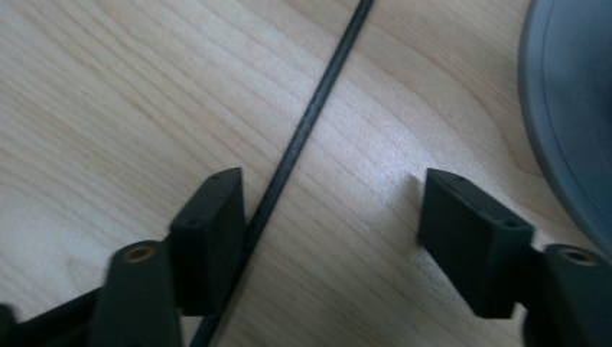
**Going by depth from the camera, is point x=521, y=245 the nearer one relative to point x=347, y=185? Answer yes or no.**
yes

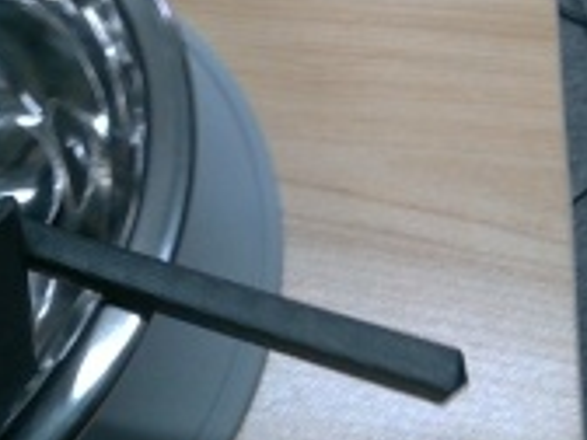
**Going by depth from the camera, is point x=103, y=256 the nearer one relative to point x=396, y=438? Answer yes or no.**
yes

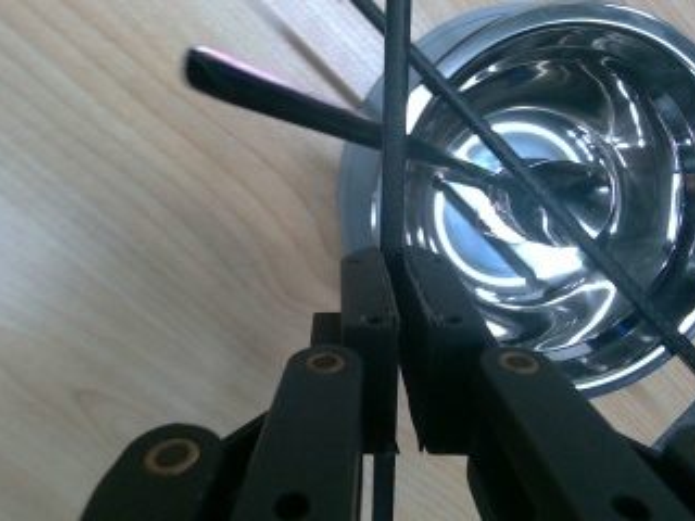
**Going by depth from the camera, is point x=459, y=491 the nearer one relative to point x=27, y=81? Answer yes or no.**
no

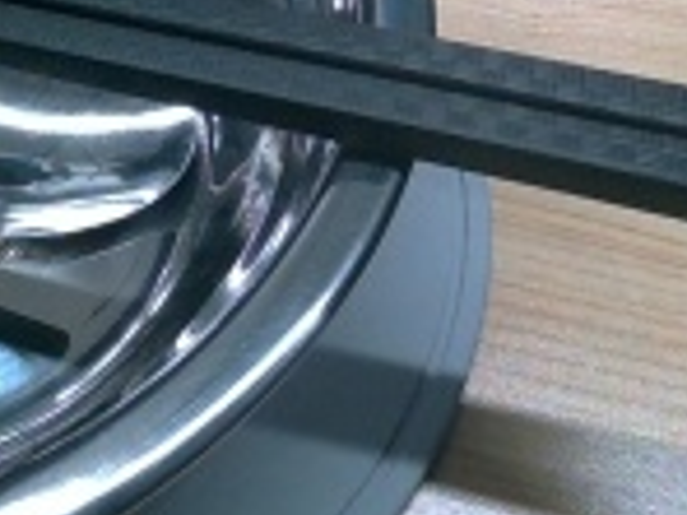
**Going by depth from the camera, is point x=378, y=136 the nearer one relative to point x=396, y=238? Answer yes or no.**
yes

